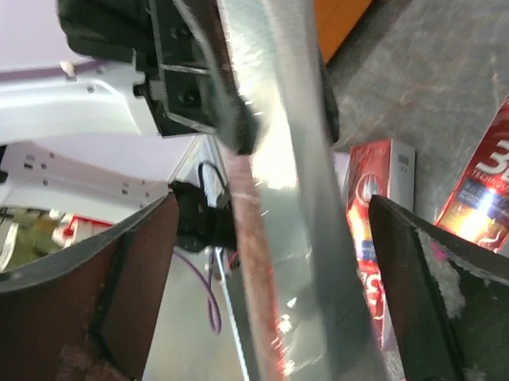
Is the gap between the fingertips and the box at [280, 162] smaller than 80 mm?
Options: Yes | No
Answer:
Yes
